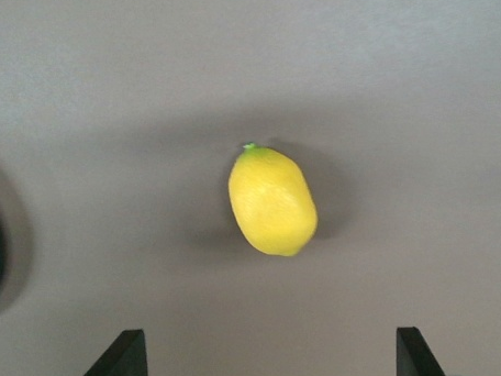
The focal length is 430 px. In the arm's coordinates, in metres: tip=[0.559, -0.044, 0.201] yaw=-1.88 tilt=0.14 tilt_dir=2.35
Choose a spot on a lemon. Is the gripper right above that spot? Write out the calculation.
Lemon: pixel (274, 209)
Where the gripper would land: (296, 211)
Gap right in the image ≈ -0.016 m
Gap up in the image ≈ 0.002 m
Image right, in the arm's axes = (cos(yaw), sin(yaw)) = (cos(-1.88), sin(-1.88)) = (-0.304, -0.953)
Image up, in the arm's axes = (-sin(yaw), cos(yaw)) = (0.953, -0.304)
Move = gap right × image right + gap up × image up = -0.016 × (-0.304, -0.953) + 0.002 × (0.953, -0.304) = (0.007, 0.015) m
New position = tip + move = (0.559, -0.044) + (0.007, 0.015) = (0.566, -0.029) m
Length of the move = √(0.007² + 0.015²) = 0.017 m
Lined up (within 0.02 m)? 0.017 < 0.02, so yes
